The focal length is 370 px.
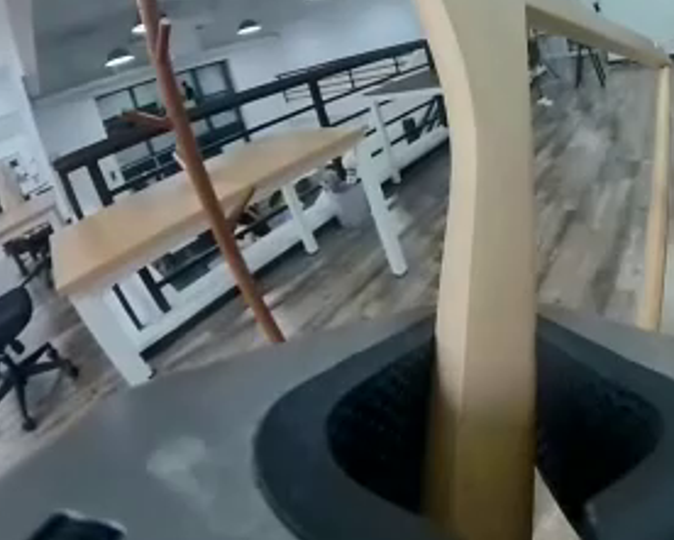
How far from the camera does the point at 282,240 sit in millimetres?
2381

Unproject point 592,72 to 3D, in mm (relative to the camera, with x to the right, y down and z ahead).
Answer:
(3197, -2385, 3436)

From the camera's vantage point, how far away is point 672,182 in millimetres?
1355

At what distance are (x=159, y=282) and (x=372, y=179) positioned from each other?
1259 mm

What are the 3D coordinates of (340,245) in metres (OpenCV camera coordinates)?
(0.019, -0.141, 2.275)

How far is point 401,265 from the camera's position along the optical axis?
1.788 m

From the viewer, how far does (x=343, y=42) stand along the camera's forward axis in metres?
5.289

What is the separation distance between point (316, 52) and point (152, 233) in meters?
5.588

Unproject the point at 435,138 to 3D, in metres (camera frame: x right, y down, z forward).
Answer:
(0.871, -1.183, 3.168)

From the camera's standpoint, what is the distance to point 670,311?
3.096 ft

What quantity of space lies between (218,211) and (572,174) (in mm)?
2019

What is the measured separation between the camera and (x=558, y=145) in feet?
7.347

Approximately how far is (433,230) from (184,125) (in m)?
1.614

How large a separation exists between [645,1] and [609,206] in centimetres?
412.1

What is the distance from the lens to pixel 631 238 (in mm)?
1261

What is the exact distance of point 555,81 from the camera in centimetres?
378.7

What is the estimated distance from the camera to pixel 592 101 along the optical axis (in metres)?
2.720

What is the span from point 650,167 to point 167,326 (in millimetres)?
2751
